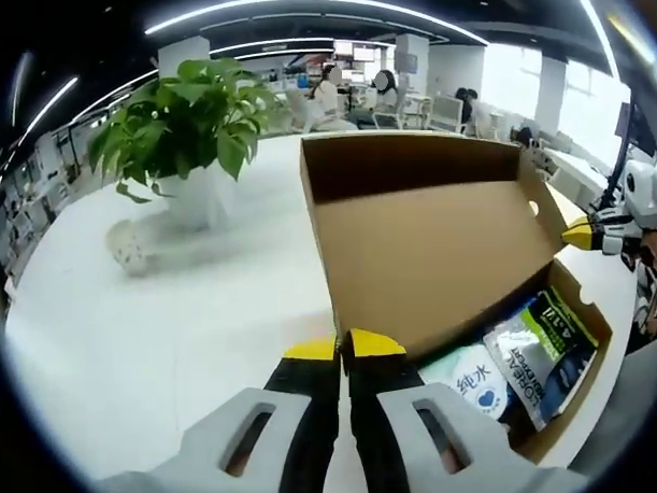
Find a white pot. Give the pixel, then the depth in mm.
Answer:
(198, 199), 349 mm

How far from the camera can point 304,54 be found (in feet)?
14.620

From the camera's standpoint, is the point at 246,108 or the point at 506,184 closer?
the point at 506,184

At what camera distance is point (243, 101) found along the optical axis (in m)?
0.318

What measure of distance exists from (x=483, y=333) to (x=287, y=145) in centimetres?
78.5

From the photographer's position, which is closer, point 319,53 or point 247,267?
point 247,267

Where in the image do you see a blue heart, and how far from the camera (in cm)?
(473, 382), 13.3 cm

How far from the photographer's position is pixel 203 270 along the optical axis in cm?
31.8

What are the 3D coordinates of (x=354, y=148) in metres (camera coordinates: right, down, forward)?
(0.021, -0.082, 0.178)

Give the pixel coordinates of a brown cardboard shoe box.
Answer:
(575, 404)

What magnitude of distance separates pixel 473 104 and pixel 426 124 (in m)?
0.821

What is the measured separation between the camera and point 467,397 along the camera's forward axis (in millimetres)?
125

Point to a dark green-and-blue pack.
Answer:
(544, 343)

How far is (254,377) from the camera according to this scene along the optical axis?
0.205 m

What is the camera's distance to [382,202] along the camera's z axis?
198 mm

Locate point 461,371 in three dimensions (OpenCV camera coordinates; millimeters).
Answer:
(107, 105, 143)

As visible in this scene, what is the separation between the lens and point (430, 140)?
0.615 feet

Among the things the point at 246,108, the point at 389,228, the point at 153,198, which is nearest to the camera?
the point at 389,228

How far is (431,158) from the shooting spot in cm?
19.9

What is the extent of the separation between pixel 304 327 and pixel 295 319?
16 mm

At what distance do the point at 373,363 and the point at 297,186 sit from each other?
467 millimetres
